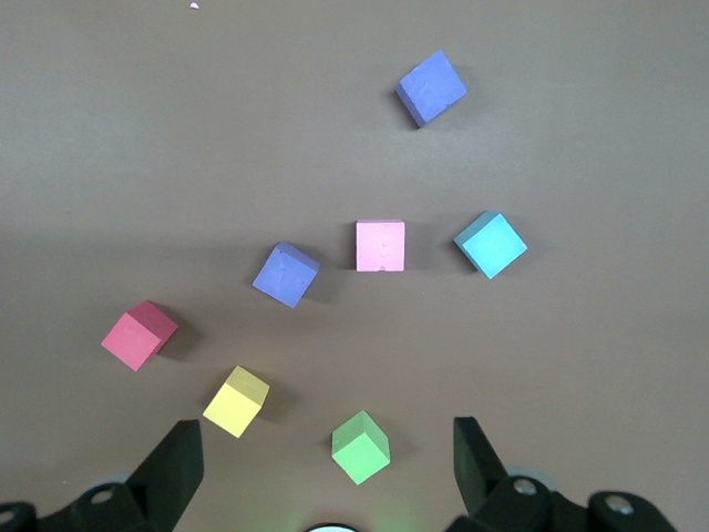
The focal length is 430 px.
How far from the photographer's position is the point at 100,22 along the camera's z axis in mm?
542

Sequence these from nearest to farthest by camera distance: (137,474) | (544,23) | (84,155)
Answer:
(137,474), (544,23), (84,155)

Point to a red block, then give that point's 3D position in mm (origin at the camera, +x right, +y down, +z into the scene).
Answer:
(139, 333), at (-284, 85, 556)

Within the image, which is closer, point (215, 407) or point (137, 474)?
point (137, 474)

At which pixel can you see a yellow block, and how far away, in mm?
(236, 400), 576 mm

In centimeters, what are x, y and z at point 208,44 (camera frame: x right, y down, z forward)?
(-19.0, -28.6, 54.5)

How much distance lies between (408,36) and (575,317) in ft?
1.462

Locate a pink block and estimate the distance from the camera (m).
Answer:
[380,245], 0.535 m

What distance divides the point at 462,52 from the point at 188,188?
402mm

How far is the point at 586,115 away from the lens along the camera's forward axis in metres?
0.555

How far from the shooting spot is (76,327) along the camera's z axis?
2.043 feet

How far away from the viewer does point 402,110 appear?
1.833ft

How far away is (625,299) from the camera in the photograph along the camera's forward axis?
1.975ft

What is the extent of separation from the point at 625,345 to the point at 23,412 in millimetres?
906

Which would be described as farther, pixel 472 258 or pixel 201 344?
pixel 201 344

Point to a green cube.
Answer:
[361,447]

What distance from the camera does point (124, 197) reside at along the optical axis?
585mm

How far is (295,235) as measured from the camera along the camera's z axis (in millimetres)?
593

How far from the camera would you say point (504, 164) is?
569 millimetres

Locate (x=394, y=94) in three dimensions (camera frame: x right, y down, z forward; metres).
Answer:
(0.049, -0.225, 0.555)

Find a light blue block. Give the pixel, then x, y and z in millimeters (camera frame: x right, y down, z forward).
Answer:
(491,244), at (166, -29, 531)

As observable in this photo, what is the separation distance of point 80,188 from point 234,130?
9.07 inches
